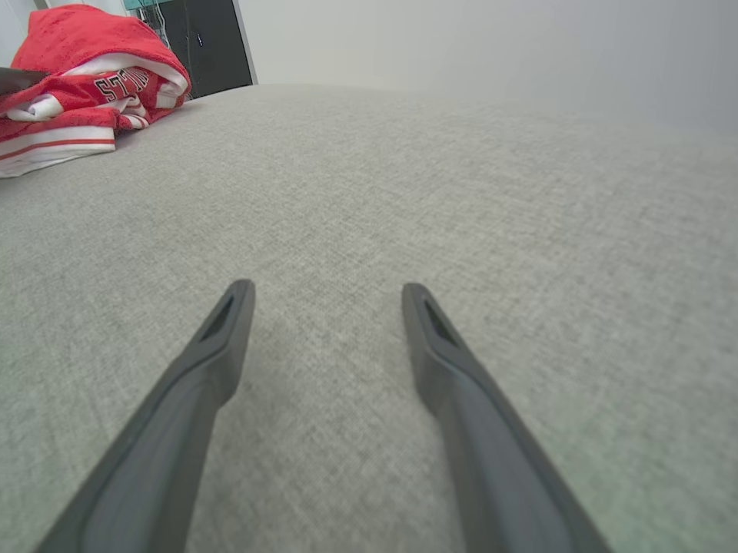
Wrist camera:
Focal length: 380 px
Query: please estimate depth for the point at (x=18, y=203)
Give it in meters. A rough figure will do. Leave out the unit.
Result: 0.21
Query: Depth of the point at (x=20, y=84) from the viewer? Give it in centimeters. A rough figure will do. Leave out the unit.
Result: 25
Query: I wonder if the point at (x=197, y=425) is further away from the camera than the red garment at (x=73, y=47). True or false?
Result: False.
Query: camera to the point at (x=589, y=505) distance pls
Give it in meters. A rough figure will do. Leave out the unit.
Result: 0.07
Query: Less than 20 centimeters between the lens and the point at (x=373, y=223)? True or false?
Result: True.
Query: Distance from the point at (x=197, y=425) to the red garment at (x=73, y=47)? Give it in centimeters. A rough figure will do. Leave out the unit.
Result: 36
